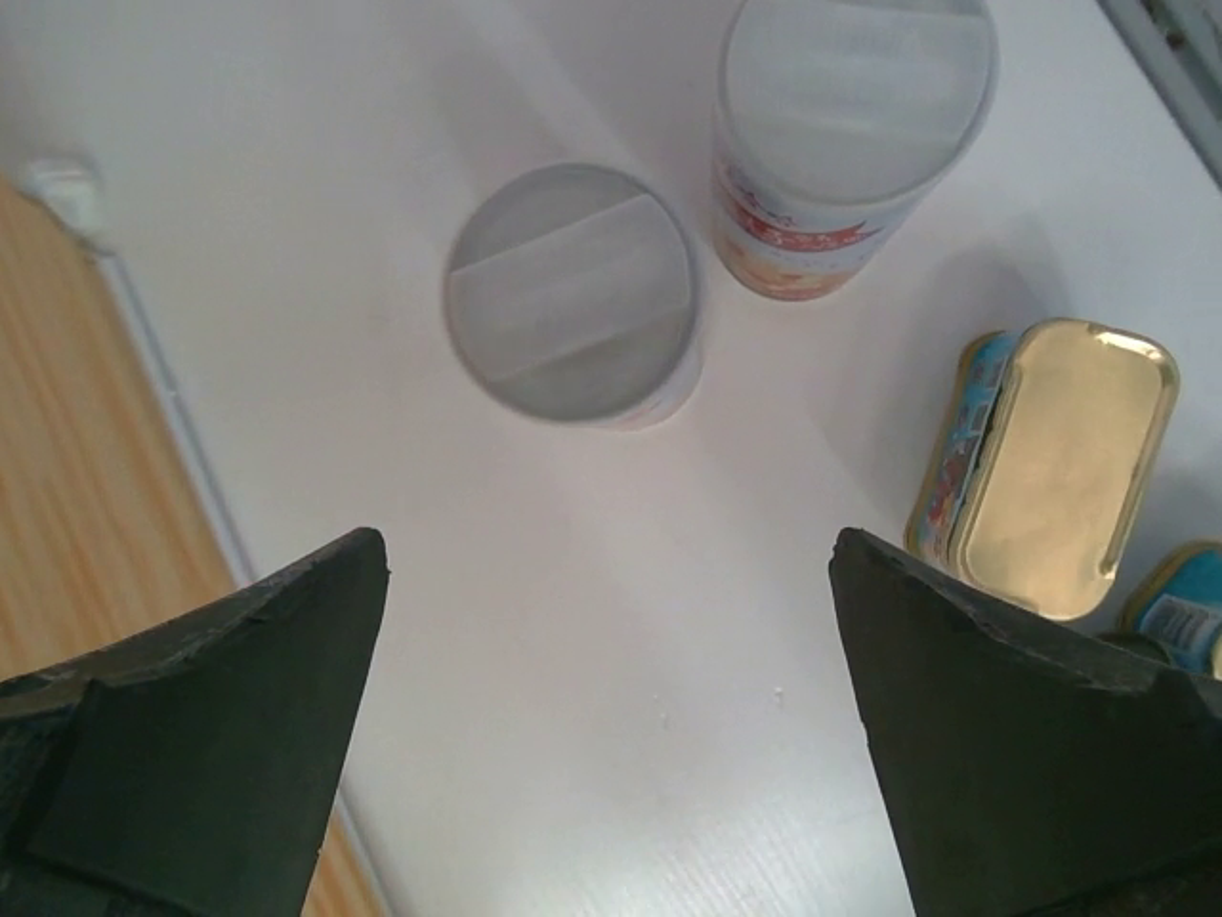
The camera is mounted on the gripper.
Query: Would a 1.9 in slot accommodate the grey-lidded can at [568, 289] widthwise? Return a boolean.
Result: False
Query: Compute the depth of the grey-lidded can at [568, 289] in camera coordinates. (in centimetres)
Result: 18.3
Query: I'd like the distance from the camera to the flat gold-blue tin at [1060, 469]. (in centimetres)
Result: 23.6
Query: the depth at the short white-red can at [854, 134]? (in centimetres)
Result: 17.5
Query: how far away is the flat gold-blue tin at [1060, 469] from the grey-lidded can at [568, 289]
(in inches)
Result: 6.6
